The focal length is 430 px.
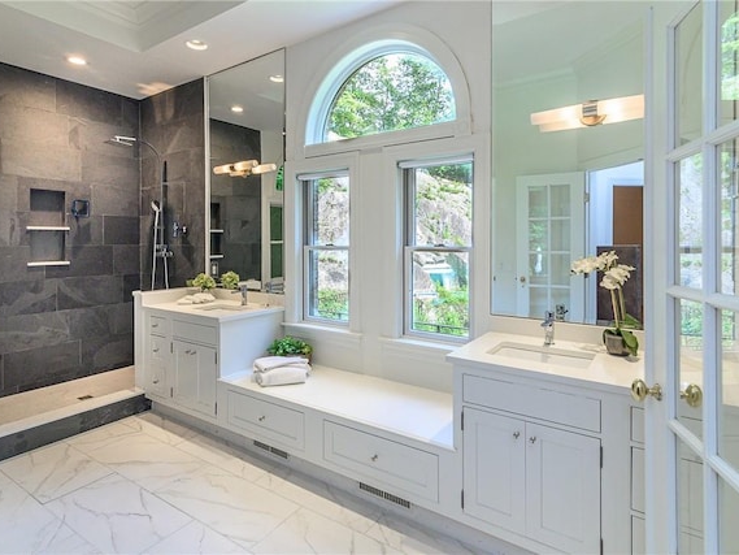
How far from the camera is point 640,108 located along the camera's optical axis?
2030 mm

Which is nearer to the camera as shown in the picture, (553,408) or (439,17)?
(553,408)

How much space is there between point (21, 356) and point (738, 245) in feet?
15.9

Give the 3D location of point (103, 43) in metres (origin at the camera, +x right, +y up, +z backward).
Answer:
(-2.00, 1.76, -3.25)

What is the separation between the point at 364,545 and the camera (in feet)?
6.61

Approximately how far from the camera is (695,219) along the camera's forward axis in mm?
1050

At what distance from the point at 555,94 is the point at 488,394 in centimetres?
165

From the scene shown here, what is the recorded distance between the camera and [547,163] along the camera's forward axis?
2.34m

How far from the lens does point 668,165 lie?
3.79ft

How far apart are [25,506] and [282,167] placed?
263 cm

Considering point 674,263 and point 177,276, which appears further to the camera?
point 177,276

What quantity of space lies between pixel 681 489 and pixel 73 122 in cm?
501

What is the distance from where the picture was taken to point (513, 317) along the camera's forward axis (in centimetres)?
244

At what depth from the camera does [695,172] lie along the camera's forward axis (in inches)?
41.0

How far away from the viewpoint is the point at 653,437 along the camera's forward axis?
1243 millimetres

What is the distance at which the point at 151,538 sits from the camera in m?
2.05

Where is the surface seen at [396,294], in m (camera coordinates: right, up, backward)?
(0.19, -0.11, -2.87)

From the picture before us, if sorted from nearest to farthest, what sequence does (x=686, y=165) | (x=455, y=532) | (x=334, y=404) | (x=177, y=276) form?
(x=686, y=165) < (x=455, y=532) < (x=334, y=404) < (x=177, y=276)

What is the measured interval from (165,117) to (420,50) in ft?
9.06

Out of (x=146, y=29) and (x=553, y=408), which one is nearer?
(x=553, y=408)

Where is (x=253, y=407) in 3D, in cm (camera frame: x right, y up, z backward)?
(-74, -84, -278)

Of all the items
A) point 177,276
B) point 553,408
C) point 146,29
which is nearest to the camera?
point 553,408

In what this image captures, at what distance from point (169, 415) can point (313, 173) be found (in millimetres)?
2262
